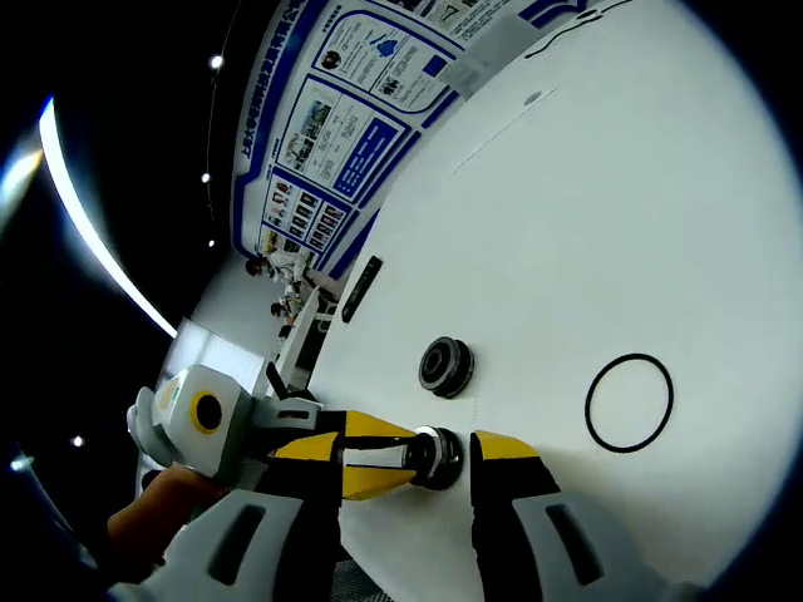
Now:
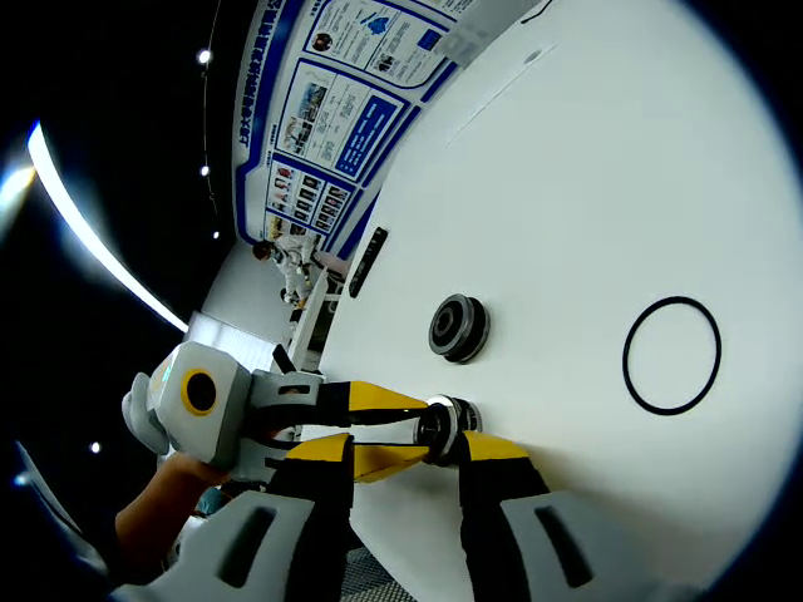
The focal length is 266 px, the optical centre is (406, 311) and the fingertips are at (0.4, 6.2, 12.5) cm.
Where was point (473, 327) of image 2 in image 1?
[459, 368]
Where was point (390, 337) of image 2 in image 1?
[382, 368]
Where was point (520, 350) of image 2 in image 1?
[500, 388]
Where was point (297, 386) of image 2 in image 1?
[297, 412]
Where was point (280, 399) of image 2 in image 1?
[279, 422]
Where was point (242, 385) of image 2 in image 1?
[244, 407]
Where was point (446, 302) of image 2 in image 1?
[435, 343]
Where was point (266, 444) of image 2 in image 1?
[264, 462]
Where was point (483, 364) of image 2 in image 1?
[467, 399]
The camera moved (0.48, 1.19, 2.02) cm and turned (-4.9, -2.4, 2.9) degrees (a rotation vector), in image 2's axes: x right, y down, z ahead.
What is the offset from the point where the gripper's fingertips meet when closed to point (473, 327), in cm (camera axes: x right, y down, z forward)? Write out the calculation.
Same point in image 1: (459, 368)
Lens distortion: too large to triangulate
Depth by eye: about 15.5 cm
Right of the camera = (x - centre x) * depth / focal length = (473 - 406) * 15.5 / 266 = 3.9 cm
Down from the camera = (y - centre y) * depth / focal length = (327 - 311) * 15.5 / 266 = 0.9 cm
From the fingertips = (right, down, depth) - fingertips = (3.9, 0.9, 15.5) - (0.4, 6.2, 12.5) = (3.5, -5.3, 3.0) cm
Between the fingers? no
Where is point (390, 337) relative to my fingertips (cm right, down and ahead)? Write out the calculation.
Same point in image 1: (382, 368)
Lens distortion: small
Without the rotation = (382, 368) rotated by (4.9, 2.4, -2.9) degrees = (396, 345)
Disparity in y = 345 - 337 = 8 px, too small to triangulate
Depth by eye: about 29.9 cm
Right of the camera = (x - centre x) * depth / focal length = (390 - 406) * 29.9 / 266 = -1.8 cm
Down from the camera = (y - centre y) * depth / focal length = (337 - 311) * 29.9 / 266 = 2.9 cm
From the fingertips = (right, down, depth) - fingertips = (-1.8, 2.9, 29.9) - (0.4, 6.2, 12.5) = (-2.2, -3.3, 17.4) cm
Between the fingers? no
